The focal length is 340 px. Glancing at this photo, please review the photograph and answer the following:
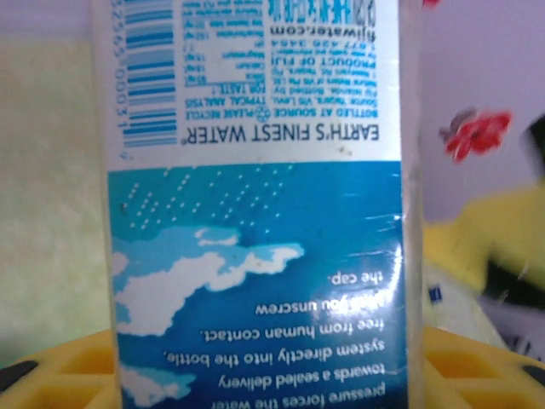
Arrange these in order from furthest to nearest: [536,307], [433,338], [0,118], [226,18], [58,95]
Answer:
1. [58,95]
2. [0,118]
3. [536,307]
4. [433,338]
5. [226,18]

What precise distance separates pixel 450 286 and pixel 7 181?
63.9 centimetres

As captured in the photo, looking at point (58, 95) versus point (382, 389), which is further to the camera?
point (58, 95)

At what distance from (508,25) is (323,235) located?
0.656 m

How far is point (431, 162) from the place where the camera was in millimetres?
660

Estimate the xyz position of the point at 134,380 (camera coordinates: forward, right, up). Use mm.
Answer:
(55, -23, -29)

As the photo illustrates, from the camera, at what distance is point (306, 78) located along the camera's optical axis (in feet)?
0.174

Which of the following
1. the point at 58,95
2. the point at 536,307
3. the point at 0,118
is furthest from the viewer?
the point at 58,95

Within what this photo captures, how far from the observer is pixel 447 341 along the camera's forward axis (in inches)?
2.96

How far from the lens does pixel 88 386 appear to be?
0.060m

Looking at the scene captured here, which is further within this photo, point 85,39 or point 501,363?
point 85,39

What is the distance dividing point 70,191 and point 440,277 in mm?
568

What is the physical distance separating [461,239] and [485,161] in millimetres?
435

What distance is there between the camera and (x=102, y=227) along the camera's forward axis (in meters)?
0.335

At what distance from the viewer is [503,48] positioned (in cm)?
53.2

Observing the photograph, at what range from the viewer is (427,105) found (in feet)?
2.092

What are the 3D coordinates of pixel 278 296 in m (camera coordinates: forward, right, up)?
(0.053, 0.001, -0.015)

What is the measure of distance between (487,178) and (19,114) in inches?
27.52

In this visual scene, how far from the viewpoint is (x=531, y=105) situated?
526 millimetres

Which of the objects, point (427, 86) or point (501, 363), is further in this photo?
point (427, 86)

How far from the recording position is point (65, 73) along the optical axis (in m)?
0.392

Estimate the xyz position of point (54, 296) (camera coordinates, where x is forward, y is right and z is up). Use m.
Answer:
(0.289, -0.190, -0.081)

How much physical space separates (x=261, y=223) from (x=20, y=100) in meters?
0.416
